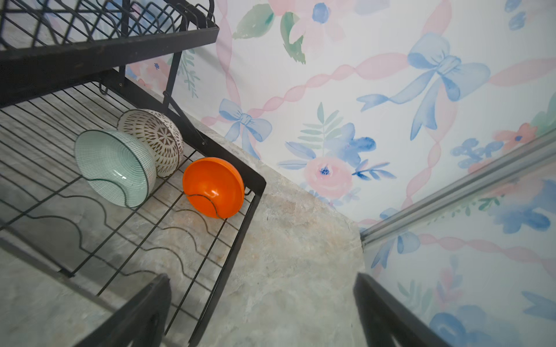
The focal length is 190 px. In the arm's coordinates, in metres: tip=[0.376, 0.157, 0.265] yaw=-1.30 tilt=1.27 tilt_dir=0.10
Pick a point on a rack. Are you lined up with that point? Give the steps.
Rack: pixel (109, 245)
Spot straight below the gripper: (170, 338)
Offset right in the picture ≈ -0.112 m
Offset up in the picture ≈ 0.092 m
Picture right, in the arm's axes = (cos(yaw), sin(yaw)) = (cos(-1.30), sin(-1.30)) = (0.267, -0.964)
Picture up, in the arm's axes = (-sin(yaw), cos(yaw)) = (0.964, 0.267)
Move = offset right × picture right + offset up × picture up = -0.112 × (0.267, -0.964) + 0.092 × (0.964, 0.267) = (0.059, 0.133) m
Goal = tip + move = (0.376, 0.157) + (0.059, 0.133) = (0.435, 0.290) m
Distance to move = √(0.059² + 0.133²) = 0.145 m
Lined up (within 0.02 m)? 0.145 ≥ 0.02, so no
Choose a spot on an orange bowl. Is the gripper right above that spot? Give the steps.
Orange bowl: pixel (213, 180)
Spot straight below the gripper: (170, 338)
Offset right in the picture ≈ -0.001 m
Offset up in the picture ≈ 0.206 m
Picture right, in the arm's axes = (cos(yaw), sin(yaw)) = (cos(-1.30), sin(-1.30)) = (0.267, -0.964)
Picture up, in the arm's axes = (-sin(yaw), cos(yaw)) = (0.964, 0.267)
Move = offset right × picture right + offset up × picture up = -0.001 × (0.267, -0.964) + 0.206 × (0.964, 0.267) = (0.198, 0.056) m
Goal = tip + move = (0.376, 0.157) + (0.198, 0.056) = (0.574, 0.213) m
Distance to move = √(0.198² + 0.056²) = 0.206 m
Lined up (within 0.02 m)? 0.206 ≥ 0.02, so no
